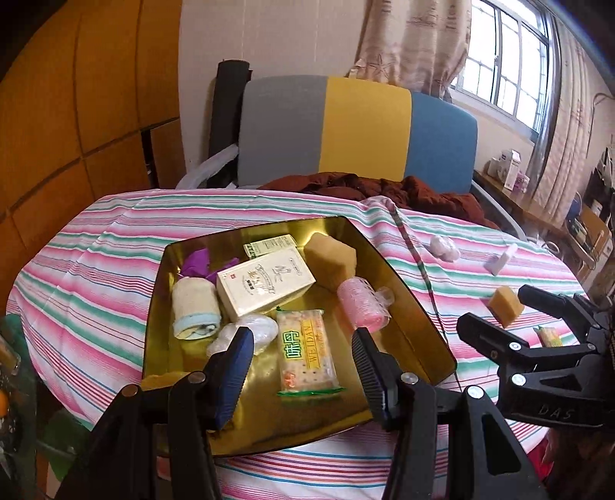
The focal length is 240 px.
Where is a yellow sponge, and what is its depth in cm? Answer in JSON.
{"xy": [504, 304], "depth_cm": 27.2}
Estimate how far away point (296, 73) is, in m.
0.910
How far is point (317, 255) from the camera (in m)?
0.287
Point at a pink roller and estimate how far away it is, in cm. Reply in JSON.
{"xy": [364, 306], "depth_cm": 24.9}
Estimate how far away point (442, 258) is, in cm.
38.0
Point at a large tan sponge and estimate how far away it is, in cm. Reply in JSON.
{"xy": [329, 259], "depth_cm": 28.0}
